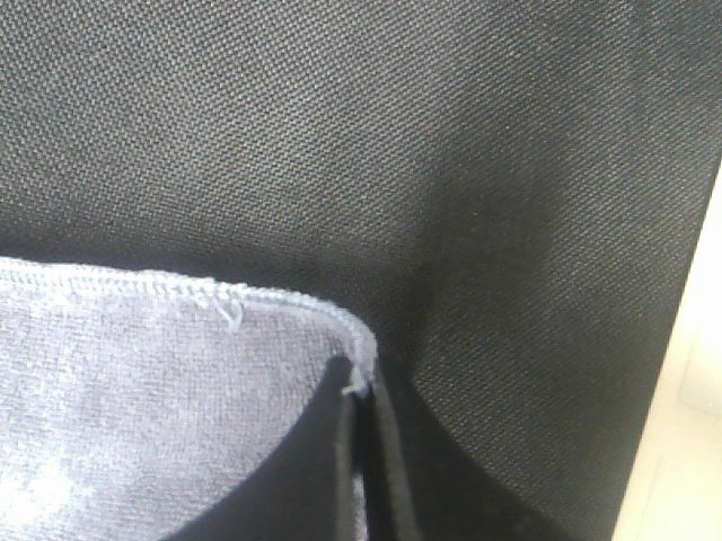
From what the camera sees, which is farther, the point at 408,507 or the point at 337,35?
the point at 337,35

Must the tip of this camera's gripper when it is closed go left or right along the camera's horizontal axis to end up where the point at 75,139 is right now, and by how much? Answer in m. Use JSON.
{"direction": "left", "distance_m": 0.068}

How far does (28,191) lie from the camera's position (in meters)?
0.134

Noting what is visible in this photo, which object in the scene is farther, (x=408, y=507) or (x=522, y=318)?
(x=522, y=318)

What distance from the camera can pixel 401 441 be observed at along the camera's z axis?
8.2 cm

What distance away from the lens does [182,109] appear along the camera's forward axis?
13.6cm

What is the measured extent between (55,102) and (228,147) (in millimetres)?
40

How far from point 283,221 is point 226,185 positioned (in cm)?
1.6

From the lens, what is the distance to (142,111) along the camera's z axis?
0.135 meters

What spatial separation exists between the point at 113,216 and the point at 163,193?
13 millimetres

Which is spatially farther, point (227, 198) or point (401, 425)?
point (227, 198)

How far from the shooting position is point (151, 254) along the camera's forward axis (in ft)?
0.454

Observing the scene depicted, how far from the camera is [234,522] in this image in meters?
0.062

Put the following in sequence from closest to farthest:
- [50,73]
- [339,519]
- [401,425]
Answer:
[339,519], [401,425], [50,73]

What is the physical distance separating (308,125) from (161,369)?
0.068m

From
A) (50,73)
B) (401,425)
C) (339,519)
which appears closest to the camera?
(339,519)

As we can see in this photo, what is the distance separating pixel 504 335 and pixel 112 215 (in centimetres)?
10.1

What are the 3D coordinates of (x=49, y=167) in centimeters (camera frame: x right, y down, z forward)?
(-7.4, -2.0, 13.4)

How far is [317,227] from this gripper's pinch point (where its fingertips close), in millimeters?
44

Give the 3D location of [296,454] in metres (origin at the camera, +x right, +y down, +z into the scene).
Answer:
(-0.009, 0.028, 0.079)

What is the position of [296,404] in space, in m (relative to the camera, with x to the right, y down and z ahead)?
(-0.015, 0.036, 0.134)

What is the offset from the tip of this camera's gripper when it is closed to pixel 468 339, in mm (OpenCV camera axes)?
(27, -9, 24)

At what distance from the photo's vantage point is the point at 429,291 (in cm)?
14.4

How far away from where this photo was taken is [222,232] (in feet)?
0.456

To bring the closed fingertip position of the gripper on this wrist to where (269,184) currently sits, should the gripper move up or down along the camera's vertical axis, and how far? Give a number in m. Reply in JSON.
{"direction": "up", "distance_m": 0.048}

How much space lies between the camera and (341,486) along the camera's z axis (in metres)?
0.071

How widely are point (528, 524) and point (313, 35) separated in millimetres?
116
